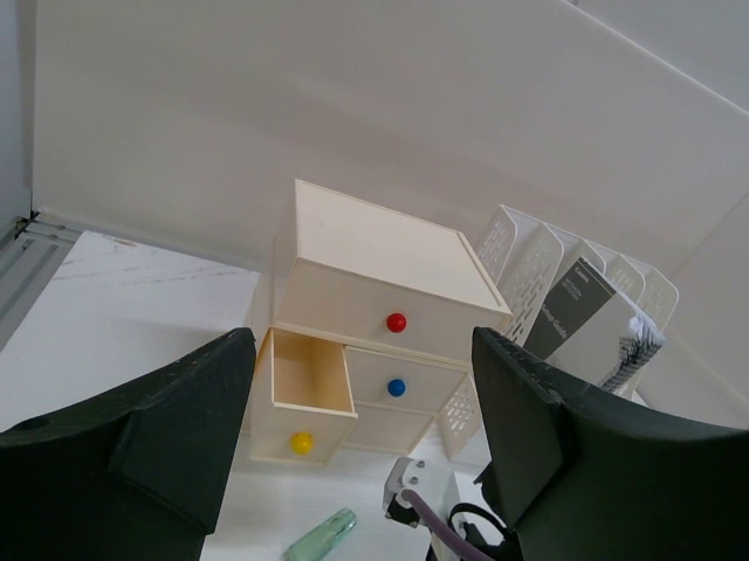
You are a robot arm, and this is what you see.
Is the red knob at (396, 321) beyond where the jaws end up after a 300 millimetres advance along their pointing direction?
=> No
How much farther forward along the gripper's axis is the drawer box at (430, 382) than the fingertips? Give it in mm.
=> I'd say 155 millimetres.
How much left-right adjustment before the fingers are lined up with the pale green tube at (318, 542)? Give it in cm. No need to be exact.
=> Should be 5 centimetres to the left.
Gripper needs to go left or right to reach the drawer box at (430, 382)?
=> Right, judging by the image.
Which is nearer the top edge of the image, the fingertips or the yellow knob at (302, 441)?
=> The fingertips are closer to the top edge than the yellow knob at (302, 441).
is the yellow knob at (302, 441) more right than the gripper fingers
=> No
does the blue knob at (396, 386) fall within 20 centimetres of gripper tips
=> No
